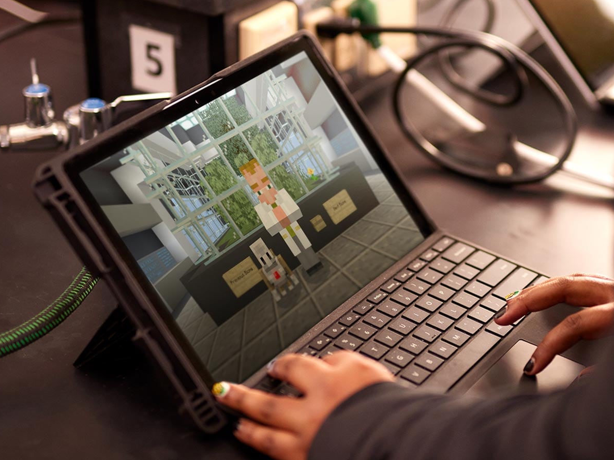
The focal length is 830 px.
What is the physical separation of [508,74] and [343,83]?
0.60 m

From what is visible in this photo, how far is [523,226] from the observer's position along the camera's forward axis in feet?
3.16

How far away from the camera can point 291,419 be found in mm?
587

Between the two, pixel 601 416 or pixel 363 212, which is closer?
pixel 601 416

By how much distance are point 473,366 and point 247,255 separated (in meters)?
0.21

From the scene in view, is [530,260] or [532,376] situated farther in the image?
[530,260]

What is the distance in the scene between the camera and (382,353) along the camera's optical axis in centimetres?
70

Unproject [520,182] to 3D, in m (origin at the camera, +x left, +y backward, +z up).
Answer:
(-0.27, -1.03, 0.06)

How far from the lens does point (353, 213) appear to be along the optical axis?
2.63ft

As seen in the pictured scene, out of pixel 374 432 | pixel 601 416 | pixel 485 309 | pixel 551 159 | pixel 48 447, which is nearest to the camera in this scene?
pixel 601 416

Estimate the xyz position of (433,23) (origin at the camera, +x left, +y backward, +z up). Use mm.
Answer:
(-218, -1422, 357)

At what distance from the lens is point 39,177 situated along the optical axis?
0.59m

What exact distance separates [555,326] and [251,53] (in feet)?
1.66

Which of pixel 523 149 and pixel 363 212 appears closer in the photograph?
pixel 363 212

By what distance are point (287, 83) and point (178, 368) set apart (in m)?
0.29

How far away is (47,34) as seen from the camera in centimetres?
140

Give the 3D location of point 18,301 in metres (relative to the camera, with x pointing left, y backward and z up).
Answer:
(0.27, -0.81, -0.07)

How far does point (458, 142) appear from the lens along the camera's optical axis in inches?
43.6

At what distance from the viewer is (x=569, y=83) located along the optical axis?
51.6 inches

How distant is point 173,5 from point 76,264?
13.6 inches

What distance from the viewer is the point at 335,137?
81 centimetres

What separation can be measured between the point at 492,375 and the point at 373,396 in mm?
180

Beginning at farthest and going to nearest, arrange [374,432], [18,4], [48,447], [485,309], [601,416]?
[18,4] → [485,309] → [48,447] → [374,432] → [601,416]
